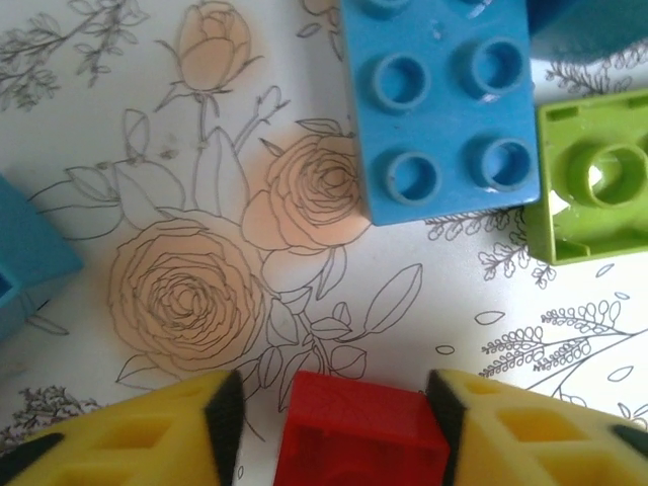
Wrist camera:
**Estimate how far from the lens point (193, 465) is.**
6.4 cm

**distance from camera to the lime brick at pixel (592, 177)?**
8.2 cm

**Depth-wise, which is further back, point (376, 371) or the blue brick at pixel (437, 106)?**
point (376, 371)

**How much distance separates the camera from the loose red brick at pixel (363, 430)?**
7.5 cm

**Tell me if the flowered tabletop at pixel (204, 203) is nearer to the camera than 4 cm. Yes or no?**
no

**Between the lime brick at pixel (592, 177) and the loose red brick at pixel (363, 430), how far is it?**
7.0 cm

